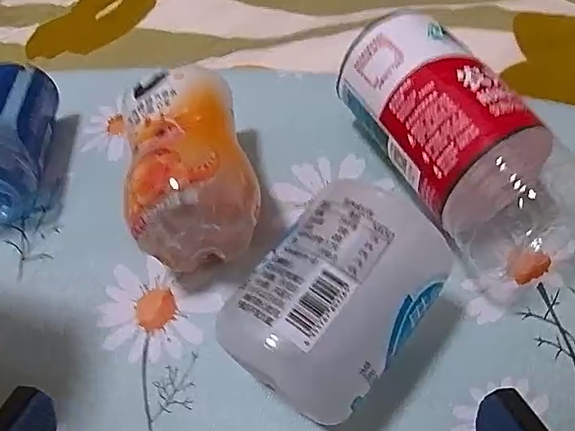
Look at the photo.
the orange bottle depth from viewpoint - 8 in
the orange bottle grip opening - 2 in
